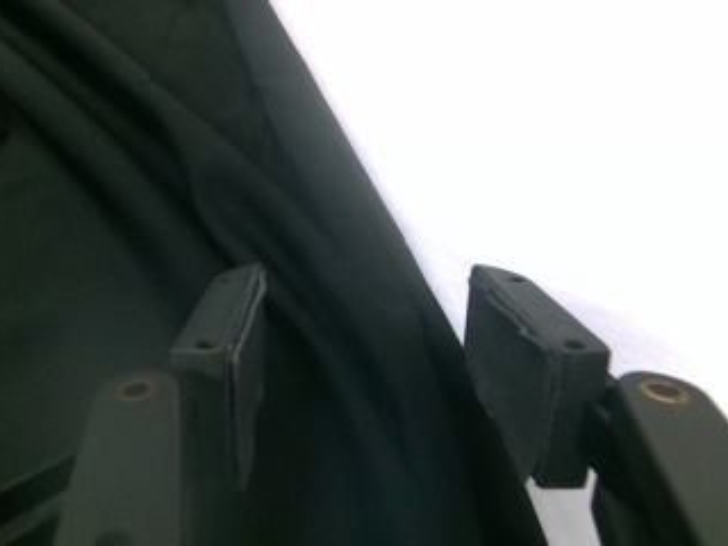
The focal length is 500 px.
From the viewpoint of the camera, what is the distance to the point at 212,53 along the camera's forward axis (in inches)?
7.31

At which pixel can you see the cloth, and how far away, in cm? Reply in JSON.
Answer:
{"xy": [12, 228], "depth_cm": 16.2}

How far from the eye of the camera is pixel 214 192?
164 mm

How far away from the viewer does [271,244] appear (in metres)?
0.159

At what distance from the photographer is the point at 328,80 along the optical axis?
0.194 m

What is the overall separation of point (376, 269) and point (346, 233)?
0.68 inches

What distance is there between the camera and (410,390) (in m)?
0.126

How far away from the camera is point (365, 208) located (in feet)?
0.530

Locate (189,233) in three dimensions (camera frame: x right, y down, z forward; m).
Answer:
(-0.059, -0.013, 0.162)

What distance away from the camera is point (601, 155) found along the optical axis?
0.569 feet

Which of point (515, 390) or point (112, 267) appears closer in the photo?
point (515, 390)

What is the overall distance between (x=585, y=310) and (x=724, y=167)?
0.074 metres

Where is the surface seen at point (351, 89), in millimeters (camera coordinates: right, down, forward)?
(-5, -71, 191)

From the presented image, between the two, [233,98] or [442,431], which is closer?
[442,431]

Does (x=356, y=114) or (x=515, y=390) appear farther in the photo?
(x=356, y=114)

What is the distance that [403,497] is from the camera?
0.111 meters

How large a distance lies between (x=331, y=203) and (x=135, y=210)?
0.068 metres

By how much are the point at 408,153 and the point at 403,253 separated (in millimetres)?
45
